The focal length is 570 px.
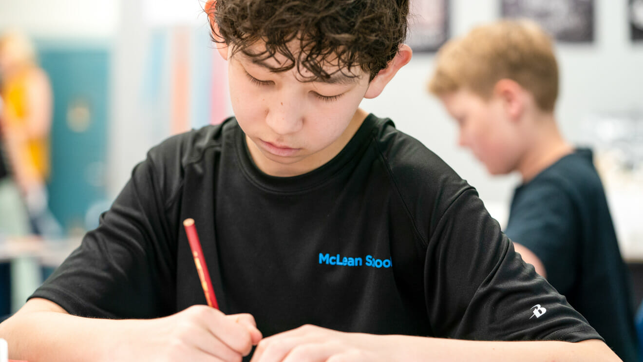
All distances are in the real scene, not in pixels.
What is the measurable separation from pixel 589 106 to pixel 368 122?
1920 mm

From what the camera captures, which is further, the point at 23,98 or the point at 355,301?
the point at 23,98

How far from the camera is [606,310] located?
3.49ft

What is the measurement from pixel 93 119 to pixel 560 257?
2.90 m

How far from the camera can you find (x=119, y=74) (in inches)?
126

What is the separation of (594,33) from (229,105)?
5.54ft

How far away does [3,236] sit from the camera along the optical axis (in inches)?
94.4

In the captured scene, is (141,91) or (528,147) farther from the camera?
(141,91)

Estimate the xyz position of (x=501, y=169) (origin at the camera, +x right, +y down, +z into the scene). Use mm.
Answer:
(414, -27, 1325)

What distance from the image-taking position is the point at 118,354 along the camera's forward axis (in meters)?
0.54

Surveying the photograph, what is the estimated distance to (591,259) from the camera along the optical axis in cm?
108

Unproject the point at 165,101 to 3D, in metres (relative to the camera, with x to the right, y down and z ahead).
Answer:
(-0.82, -0.42, 3.03)

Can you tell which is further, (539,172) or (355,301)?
(539,172)

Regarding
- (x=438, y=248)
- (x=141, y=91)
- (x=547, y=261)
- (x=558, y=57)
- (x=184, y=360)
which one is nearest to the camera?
(x=184, y=360)

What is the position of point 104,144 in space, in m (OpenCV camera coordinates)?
(-1.24, -0.21, 3.29)

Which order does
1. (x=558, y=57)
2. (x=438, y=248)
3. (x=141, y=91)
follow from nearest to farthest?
1. (x=438, y=248)
2. (x=558, y=57)
3. (x=141, y=91)

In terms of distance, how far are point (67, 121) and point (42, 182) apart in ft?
1.27

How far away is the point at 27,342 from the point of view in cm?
61

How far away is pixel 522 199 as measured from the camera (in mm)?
1148

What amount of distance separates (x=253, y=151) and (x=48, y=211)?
9.87ft

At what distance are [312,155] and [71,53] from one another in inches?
121

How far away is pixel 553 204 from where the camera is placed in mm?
1091

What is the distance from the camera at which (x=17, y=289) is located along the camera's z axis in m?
2.20
